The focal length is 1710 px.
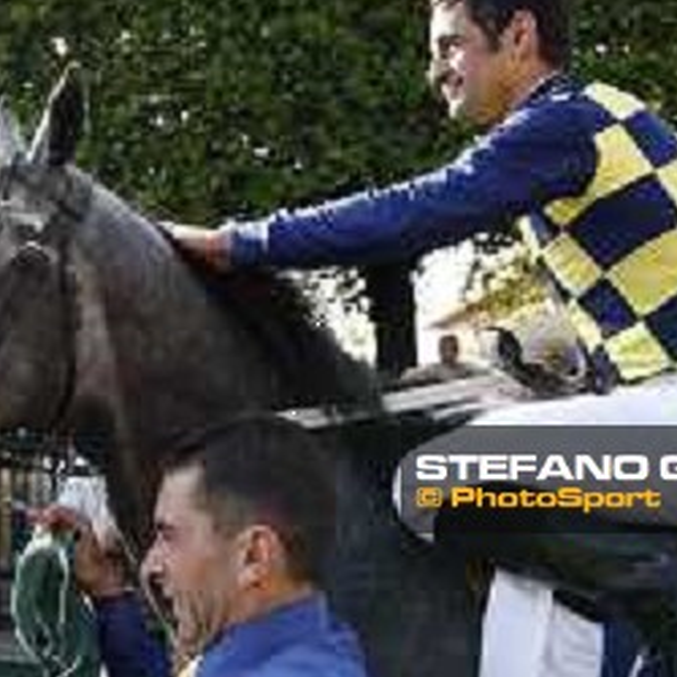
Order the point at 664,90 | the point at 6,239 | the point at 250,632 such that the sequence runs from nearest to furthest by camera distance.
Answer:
the point at 250,632 → the point at 6,239 → the point at 664,90

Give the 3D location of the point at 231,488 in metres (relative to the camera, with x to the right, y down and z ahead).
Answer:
(-0.11, 0.16, 1.80)

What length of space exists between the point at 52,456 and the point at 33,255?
450 millimetres

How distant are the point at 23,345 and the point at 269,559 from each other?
0.99 meters

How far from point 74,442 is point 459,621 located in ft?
2.22

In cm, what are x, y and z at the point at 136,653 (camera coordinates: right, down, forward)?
(-35, 55, 298)

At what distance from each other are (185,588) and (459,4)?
135 centimetres

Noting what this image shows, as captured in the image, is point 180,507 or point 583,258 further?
point 583,258

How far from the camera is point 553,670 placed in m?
2.68

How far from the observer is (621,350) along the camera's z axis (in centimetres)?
284

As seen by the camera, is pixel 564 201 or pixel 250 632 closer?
pixel 250 632

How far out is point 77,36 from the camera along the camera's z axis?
16.3 feet

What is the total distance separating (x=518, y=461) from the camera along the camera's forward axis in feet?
9.26

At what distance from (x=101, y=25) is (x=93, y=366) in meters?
2.55

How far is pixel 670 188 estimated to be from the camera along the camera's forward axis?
2764 millimetres

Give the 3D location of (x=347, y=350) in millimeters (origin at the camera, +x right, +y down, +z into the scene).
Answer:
(16, 21, 2915)

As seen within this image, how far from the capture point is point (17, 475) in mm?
3205

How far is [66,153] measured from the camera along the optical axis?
2687 millimetres

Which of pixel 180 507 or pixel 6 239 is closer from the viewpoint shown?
pixel 180 507

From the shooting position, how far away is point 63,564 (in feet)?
10.2

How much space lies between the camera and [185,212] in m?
4.84

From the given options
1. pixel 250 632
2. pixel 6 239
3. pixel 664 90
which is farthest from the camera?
pixel 664 90

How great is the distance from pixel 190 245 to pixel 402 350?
119 cm
